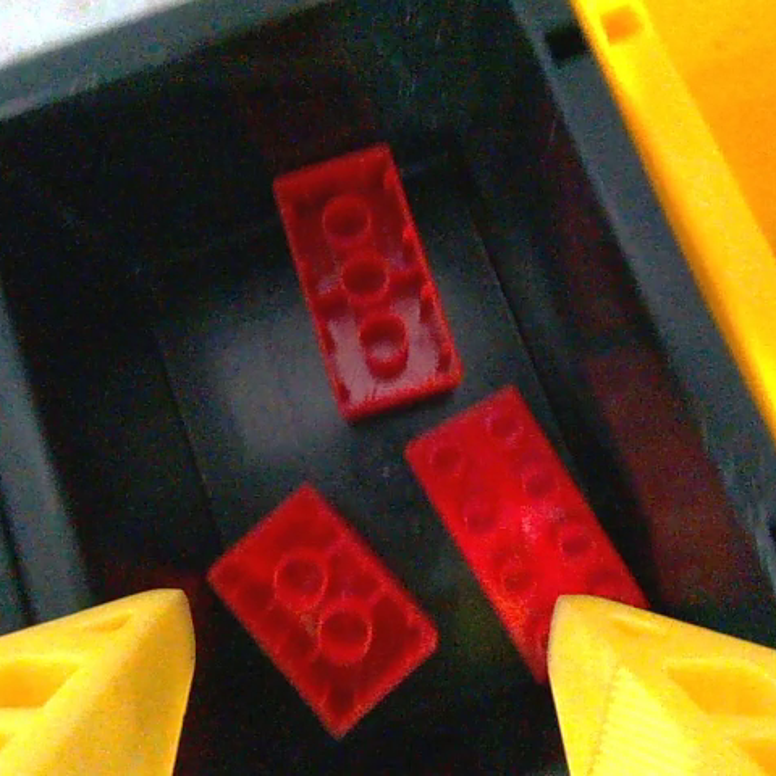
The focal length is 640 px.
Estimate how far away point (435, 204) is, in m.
0.19
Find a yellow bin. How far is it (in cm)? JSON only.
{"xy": [744, 97], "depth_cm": 18.4}
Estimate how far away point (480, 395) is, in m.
0.18
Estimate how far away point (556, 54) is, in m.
0.11
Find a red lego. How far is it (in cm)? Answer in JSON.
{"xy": [364, 274], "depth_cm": 16.4}
